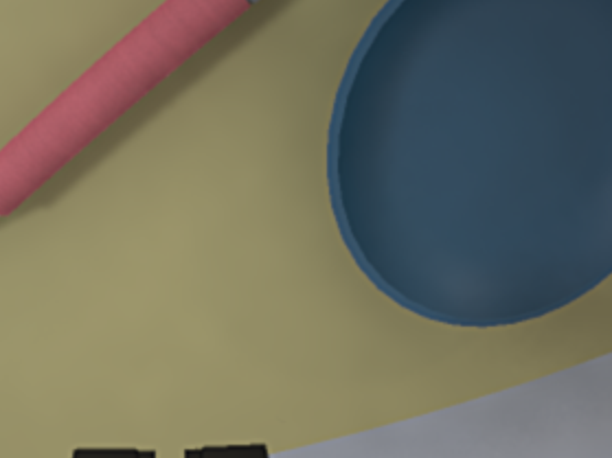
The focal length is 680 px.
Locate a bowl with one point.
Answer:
[507,128]

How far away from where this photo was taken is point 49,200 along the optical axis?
0.185m

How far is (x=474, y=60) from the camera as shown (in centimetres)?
18.5

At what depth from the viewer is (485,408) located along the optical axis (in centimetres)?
61.8

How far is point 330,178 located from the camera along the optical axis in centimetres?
17.4

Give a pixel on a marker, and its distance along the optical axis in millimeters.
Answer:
[119, 82], 159 millimeters

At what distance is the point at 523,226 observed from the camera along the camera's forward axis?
8.37 inches

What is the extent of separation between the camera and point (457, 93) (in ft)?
0.620

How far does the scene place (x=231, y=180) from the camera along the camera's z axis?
19.3 centimetres
